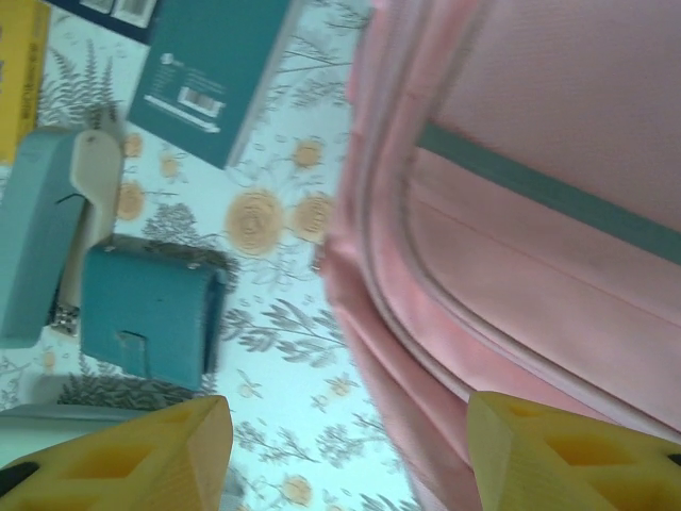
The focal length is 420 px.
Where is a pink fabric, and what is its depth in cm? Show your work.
Position in the image: (464, 287)
Opposite edges: (326, 255), (652, 255)
Span in the image = 652 - 326 = 326 px
Actual span ≈ 12.2 cm
Distance = focal length * actual span / span in the image = 420 * 12.2 / 326 = 15.7 cm
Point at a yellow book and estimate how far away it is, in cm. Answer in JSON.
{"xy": [25, 18], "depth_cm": 31.7}
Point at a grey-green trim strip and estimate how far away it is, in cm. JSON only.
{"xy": [594, 212], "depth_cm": 14.1}
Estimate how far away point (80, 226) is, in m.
0.285
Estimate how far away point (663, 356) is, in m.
0.132
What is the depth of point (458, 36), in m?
0.154
